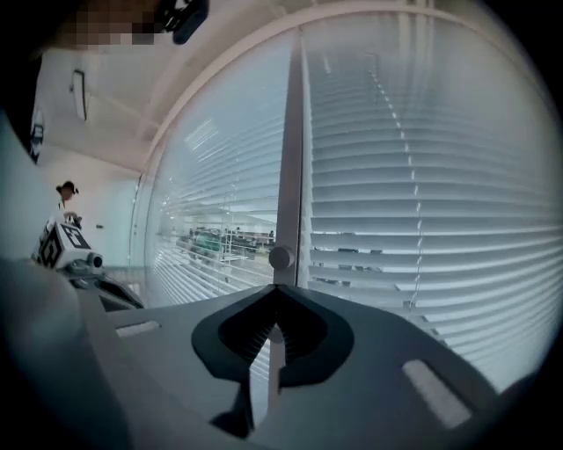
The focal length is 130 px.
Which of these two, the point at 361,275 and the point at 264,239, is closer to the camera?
the point at 361,275

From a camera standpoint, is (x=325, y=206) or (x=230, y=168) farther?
(x=230, y=168)

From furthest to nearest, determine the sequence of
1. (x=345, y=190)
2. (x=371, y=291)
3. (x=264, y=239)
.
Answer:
(x=264, y=239), (x=345, y=190), (x=371, y=291)

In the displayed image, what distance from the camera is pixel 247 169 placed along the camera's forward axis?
31.8cm

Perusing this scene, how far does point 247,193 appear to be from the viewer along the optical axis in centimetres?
30.9

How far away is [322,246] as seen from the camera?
0.648 feet

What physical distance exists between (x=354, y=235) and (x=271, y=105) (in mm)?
403

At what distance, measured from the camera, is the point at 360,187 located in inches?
7.54

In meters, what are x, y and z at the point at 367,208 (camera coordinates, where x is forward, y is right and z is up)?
(0.183, 0.132, 0.019)

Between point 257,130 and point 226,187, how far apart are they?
0.594 feet

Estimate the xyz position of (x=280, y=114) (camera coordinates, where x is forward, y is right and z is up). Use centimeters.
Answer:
(29.2, -0.2, 27.8)

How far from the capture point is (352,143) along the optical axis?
0.667ft

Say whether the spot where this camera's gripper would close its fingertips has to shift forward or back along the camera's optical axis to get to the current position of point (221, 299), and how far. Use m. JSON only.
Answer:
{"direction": "back", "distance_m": 0.030}

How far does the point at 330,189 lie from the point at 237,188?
226 millimetres

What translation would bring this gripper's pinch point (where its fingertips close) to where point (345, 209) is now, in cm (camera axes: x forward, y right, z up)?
(9.1, 10.9, 7.2)

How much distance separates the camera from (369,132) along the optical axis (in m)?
0.191

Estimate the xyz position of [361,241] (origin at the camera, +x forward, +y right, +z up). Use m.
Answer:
(0.179, 0.119, -0.029)

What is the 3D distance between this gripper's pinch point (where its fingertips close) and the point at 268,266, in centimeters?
15.9

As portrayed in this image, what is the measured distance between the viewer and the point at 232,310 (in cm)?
6.6

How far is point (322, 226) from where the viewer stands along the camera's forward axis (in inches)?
8.14

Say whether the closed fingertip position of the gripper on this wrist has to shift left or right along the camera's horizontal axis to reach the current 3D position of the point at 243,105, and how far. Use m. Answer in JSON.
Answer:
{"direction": "left", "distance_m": 0.130}

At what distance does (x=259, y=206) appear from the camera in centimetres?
28.7

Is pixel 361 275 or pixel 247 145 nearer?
pixel 361 275

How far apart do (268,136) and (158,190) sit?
2.909 feet

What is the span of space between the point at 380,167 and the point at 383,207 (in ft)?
0.225

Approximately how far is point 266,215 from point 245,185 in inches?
4.00

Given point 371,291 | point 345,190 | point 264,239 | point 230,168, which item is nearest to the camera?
point 371,291
